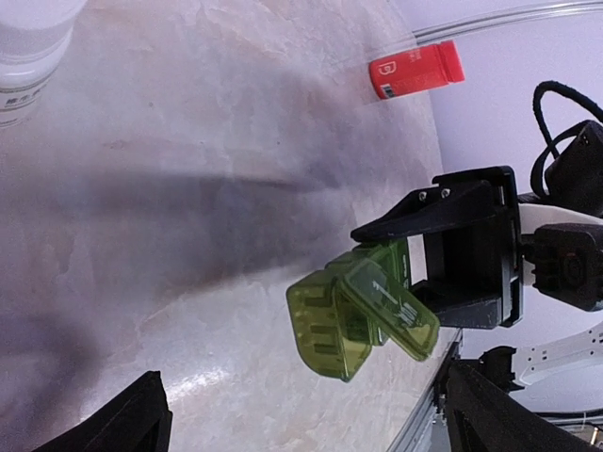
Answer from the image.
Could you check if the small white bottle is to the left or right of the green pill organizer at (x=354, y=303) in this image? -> left
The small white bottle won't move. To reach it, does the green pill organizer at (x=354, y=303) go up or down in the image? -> up
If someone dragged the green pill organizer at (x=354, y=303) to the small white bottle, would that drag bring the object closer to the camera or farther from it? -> closer
